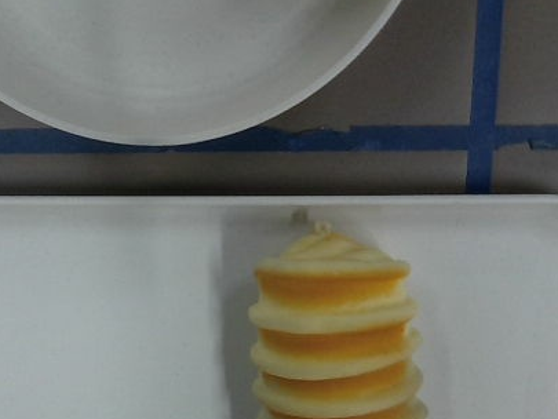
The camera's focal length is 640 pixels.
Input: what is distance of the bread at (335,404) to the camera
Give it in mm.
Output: The camera is 231 millimetres from the bread at (335,404).
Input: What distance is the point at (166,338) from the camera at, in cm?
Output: Roughly 26.8 centimetres.
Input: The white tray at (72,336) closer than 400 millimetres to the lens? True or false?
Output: True.
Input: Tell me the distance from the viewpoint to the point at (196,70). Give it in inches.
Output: Maybe 9.6 inches.
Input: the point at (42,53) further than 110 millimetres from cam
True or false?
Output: True.
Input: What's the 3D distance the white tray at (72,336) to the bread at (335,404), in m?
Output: Close to 0.116 metres.
